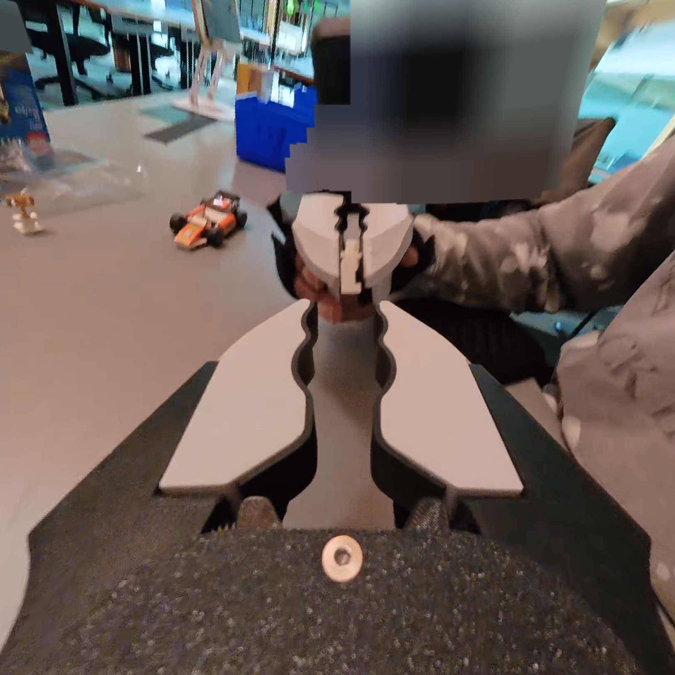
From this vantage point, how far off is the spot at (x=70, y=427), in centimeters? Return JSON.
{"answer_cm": 19.8}

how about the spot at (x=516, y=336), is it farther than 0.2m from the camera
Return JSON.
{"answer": true}

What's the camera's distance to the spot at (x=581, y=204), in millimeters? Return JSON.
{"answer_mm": 339}

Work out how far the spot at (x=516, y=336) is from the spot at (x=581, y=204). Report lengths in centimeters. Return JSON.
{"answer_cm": 15.2}

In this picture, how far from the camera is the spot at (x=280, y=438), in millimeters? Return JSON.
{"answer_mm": 72}

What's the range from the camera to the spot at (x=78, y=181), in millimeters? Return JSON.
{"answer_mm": 384}

